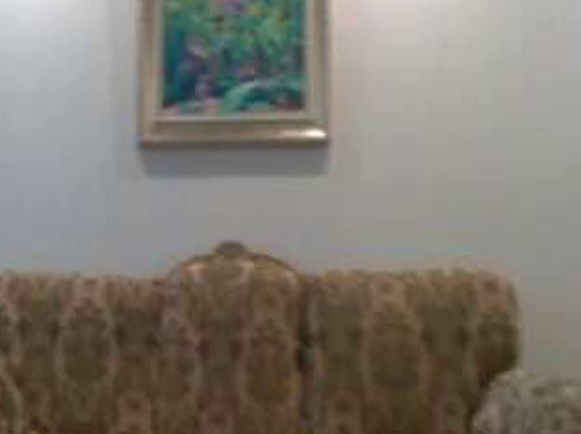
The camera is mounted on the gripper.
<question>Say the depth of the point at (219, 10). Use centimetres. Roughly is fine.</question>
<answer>The depth is 254 cm.</answer>
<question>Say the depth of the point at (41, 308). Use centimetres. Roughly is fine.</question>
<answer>The depth is 207 cm.</answer>
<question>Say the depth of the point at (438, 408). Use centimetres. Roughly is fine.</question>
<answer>The depth is 211 cm.</answer>
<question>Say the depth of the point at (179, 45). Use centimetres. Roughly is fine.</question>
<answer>The depth is 251 cm.</answer>
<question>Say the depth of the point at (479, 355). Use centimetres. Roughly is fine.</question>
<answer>The depth is 218 cm.</answer>
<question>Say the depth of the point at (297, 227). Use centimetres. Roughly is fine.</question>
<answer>The depth is 251 cm.</answer>
